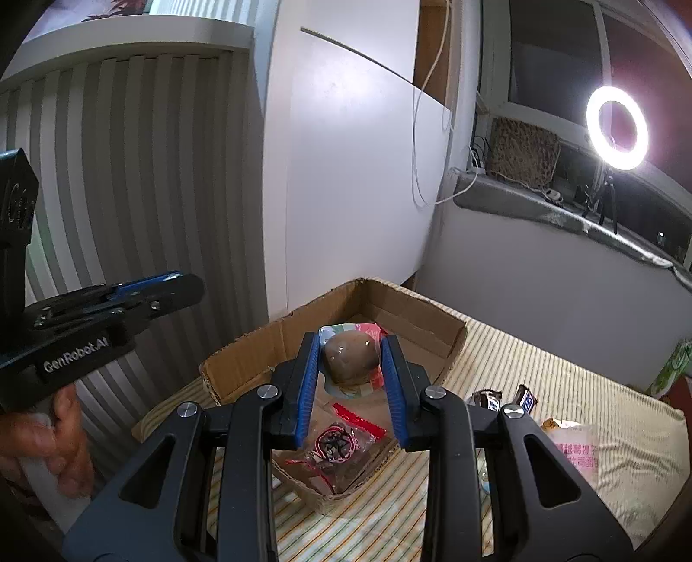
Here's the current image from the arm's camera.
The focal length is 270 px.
Is the ribbed wall at pixel (129, 172) nearer the camera than the striped bed cover at pixel (540, 376) is? Reply YES or NO. YES
does the cardboard box at pixel (255, 350) sit closer to the lens than the packaged brown egg at pixel (350, 361) does
Reply YES or NO. NO
How far does the camera sit from pixel (128, 333)? Reply in plain English. Maybe 88 mm.
So how far away from us is pixel (331, 210) in this picture? Reply in plain English. 371 mm, roughly.
Does the camera see pixel (312, 207) at a greater distance than pixel (517, 270)? Reply YES or NO. NO
please estimate depth for pixel (302, 296)
Reply in plain English. About 379 mm.
Straight-line distance, the cardboard box at pixel (255, 350) to the packaged brown egg at pixel (350, 361)? Reply in plain English. Best guess: 178 mm.
